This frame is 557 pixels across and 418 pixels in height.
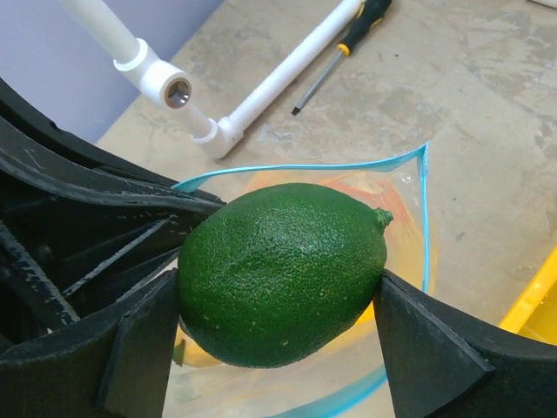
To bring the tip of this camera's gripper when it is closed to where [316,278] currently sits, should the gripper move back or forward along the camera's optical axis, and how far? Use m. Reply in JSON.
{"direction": "back", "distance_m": 0.032}

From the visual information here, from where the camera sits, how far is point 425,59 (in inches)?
17.14

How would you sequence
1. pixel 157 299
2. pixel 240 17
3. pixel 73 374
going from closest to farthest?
pixel 73 374, pixel 157 299, pixel 240 17

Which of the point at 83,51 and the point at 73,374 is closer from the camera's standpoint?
the point at 73,374

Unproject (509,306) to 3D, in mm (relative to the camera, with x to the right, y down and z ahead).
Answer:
(198, 83, 318)

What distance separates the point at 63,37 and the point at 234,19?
0.761ft

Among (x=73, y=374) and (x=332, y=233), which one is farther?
(x=332, y=233)

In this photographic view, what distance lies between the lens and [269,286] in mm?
114

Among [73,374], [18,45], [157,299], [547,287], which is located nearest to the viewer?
[73,374]

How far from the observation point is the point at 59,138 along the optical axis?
13.2cm

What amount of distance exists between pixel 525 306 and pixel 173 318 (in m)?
0.25

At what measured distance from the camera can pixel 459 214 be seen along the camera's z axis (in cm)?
35.9

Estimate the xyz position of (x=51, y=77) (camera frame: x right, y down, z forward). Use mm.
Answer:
(-294, -171, 491)

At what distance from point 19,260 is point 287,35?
1.588 ft

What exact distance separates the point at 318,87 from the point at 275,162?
11.1 centimetres

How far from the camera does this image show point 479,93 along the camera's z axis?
399 millimetres

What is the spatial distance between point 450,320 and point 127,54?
31.7 centimetres

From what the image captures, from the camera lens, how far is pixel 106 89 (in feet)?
1.80

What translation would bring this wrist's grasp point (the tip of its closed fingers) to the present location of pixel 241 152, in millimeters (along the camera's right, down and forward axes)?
(-45, -97, 320)

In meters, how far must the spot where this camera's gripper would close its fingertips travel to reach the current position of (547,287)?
0.22

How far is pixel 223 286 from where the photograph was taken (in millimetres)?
116

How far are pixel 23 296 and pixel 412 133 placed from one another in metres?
0.38

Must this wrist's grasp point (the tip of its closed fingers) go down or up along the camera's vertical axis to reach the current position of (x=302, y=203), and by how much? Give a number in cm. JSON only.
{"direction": "up", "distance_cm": 3.0}

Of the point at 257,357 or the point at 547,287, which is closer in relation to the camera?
the point at 257,357

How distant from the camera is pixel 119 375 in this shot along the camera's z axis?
85mm

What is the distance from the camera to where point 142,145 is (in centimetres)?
52.5

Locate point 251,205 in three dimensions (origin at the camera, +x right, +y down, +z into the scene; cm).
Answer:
(-0.9, -0.1, 12.8)
